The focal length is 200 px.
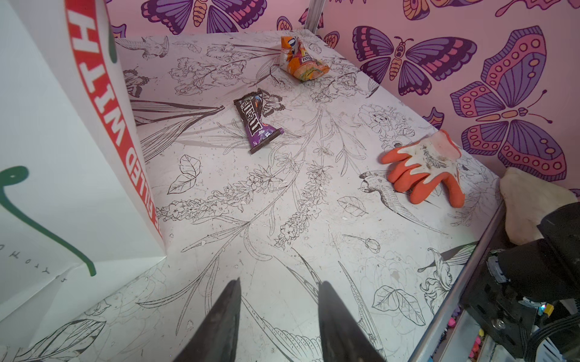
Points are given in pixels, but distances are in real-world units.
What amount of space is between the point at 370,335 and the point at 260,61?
550 millimetres

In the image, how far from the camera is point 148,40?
0.463m

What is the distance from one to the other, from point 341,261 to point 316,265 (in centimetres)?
3.6

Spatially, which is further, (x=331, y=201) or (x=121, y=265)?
(x=331, y=201)

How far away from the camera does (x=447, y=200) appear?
372 mm

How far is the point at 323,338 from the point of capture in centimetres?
8.8

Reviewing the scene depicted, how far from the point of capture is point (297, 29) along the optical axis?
0.720 metres

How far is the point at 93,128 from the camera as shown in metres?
0.105

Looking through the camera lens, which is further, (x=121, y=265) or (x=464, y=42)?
(x=464, y=42)

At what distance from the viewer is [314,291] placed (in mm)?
234

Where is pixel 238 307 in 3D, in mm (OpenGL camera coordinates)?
(-15, -44, -73)

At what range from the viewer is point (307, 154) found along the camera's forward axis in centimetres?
36.1

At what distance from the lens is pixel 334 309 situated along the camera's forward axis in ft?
0.249

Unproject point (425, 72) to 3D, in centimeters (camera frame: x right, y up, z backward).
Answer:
(38.6, 26.2, -53.8)

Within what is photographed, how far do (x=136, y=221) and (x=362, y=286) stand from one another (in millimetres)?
251

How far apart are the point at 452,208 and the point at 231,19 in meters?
0.686

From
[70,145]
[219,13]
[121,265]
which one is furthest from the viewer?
[219,13]

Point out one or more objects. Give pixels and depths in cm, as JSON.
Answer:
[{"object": "orange glove", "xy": [426, 169], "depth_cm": 37.4}, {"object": "bag", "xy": [46, 157], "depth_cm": 10.0}, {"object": "orange packet", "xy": [301, 61], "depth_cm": 46.7}, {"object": "brown bar wrapper", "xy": [259, 121], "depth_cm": 32.9}]
